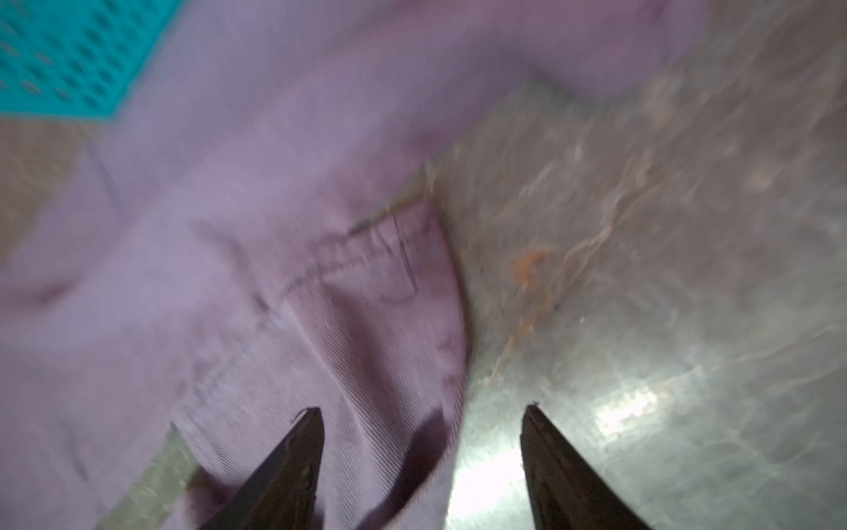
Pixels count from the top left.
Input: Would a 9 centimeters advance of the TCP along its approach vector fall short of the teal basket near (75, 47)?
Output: Yes.
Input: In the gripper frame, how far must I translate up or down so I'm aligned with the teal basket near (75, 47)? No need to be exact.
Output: Up by 11 centimeters.
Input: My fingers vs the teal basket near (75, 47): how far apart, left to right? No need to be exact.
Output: Left by 20 centimeters.
